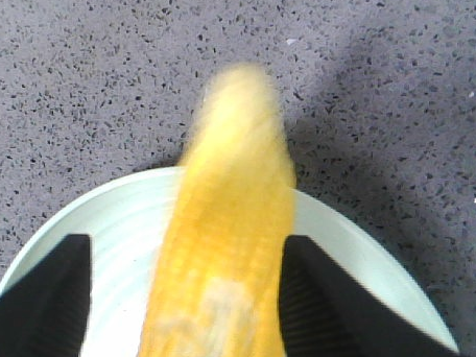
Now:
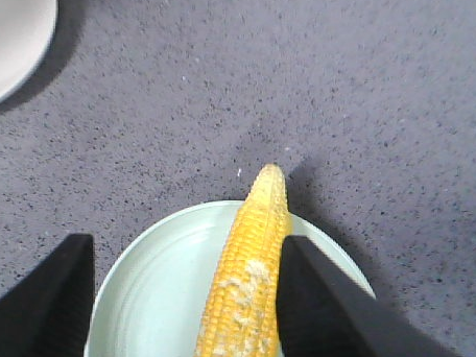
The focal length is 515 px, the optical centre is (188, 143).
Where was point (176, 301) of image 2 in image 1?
[113, 325]
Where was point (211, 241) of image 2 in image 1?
[157, 229]
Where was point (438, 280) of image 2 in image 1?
out of view
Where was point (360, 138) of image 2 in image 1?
[436, 2]
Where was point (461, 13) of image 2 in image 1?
out of view
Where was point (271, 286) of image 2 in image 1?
[238, 350]
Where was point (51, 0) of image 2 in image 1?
out of view
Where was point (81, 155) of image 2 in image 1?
out of view
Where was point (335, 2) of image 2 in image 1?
out of view
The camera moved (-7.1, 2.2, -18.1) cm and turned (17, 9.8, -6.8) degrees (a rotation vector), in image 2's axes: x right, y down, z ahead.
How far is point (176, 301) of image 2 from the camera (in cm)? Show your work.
Same point in image 1: (113, 325)
Lens distortion: small
Without the rotation = (113, 325) rotated by (-17, -9.8, 6.8) degrees = (-39, 520)
Shift in y = 520 - 301 = 219 px
Pixels from centre = 520 - 143 = 377 px
Depth = (focal length · move down - pixels from centre · move ahead) / shift = (515 · 2.2 - 377 · (-18.1)) / 219 = (1133 - (-6823.7)) / 219 = 7956.7 / 219 = 36.3 cm
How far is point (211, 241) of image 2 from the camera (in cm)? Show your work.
Same point in image 1: (157, 229)
Lens distortion: small
Without the rotation = (157, 229) rotated by (-17, -9.8, 6.8) degrees = (37, 394)
Shift in x = 37 - 211 = -174 px
Pixels from centre = 37 - 188 = -151 px
Depth = (focal length · move right - pixels from centre · move ahead) / shift = (515 · (-7.1) - (-151) · (-18.1)) / (-174) = (-3656.5 - 2733.1) / (-174) = -6389.6 / (-174) = 36.7 cm
